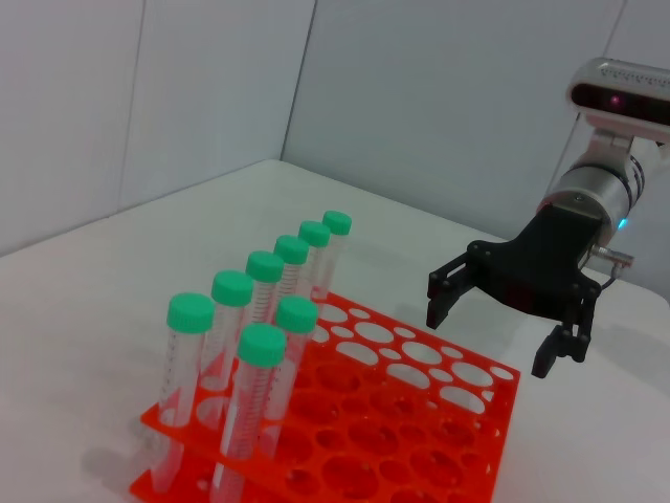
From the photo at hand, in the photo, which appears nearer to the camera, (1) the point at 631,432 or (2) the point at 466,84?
(1) the point at 631,432

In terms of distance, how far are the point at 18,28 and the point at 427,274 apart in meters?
0.444

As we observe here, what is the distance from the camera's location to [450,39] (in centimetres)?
80.8

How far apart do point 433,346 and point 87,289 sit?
0.260 metres

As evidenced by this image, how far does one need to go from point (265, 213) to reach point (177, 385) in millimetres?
442

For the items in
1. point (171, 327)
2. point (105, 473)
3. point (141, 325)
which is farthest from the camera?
point (141, 325)

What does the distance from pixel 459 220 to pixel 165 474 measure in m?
0.646

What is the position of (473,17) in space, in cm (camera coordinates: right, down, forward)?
(17.9, -29.2, 79.1)

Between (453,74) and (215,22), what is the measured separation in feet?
1.083

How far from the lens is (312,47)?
867 mm

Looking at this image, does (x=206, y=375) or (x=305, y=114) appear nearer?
(x=206, y=375)

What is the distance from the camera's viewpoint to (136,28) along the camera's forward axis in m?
0.531

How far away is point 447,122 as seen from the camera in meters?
0.842

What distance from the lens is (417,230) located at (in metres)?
0.812

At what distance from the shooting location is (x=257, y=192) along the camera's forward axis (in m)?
0.776

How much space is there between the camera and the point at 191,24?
0.598 m

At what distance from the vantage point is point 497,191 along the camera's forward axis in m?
0.851

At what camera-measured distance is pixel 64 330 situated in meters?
0.432

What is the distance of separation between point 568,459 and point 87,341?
0.346m

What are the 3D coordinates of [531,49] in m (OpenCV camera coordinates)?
(0.247, -0.249, 0.783)

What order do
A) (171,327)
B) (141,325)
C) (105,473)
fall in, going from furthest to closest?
(141,325), (105,473), (171,327)

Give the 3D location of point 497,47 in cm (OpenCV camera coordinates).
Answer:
(20.9, -25.5, 79.3)

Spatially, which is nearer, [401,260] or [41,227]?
[41,227]
